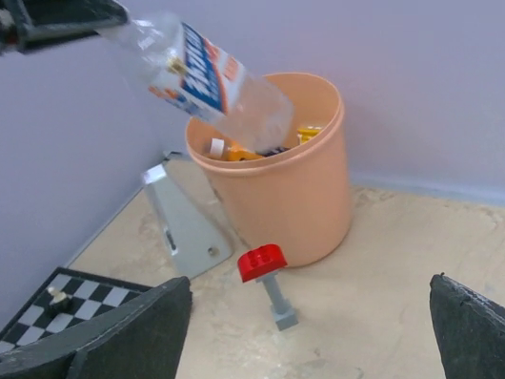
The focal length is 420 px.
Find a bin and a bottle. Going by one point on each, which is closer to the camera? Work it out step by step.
Bin: pixel (291, 191), depth ≈ 56.9 cm
Bottle: pixel (205, 81), depth ≈ 37.4 cm
Depths: 37.4 < 56.9
Closer: bottle
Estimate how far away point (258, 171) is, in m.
0.528
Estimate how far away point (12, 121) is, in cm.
74.1
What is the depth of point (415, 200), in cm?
76.9
